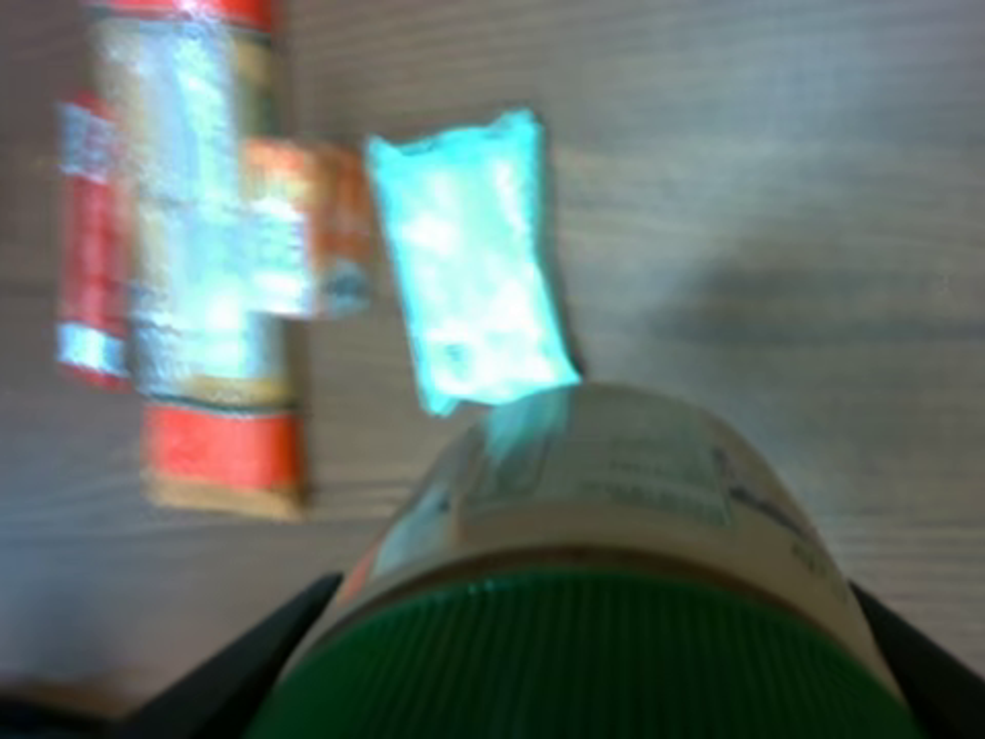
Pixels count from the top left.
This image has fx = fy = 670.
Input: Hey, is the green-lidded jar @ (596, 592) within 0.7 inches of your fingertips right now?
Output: No
